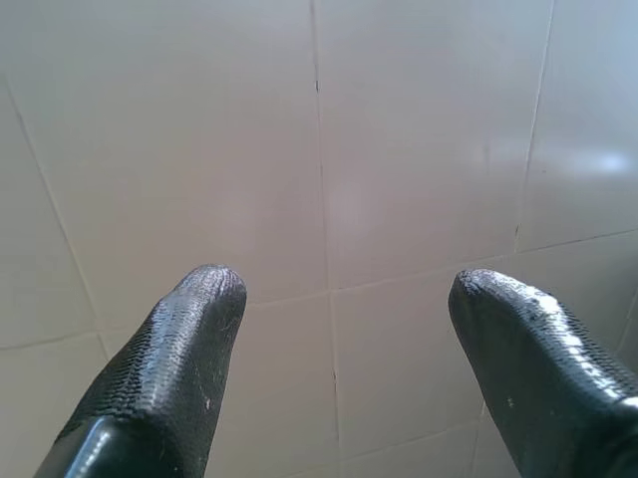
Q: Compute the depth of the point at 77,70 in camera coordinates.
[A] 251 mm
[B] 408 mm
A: A
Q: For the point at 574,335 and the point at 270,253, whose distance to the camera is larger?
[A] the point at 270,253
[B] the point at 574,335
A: A
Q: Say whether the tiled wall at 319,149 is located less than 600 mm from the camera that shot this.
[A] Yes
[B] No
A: A
